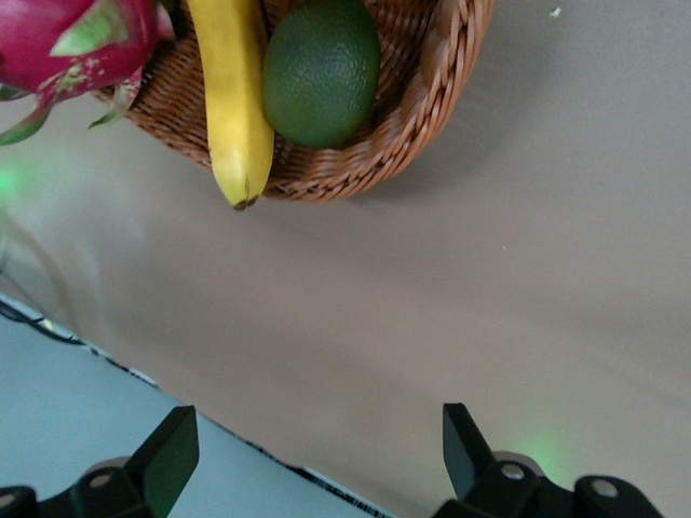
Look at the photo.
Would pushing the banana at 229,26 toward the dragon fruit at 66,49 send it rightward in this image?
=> no
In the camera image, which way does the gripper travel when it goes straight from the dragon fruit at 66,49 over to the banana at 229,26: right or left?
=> right
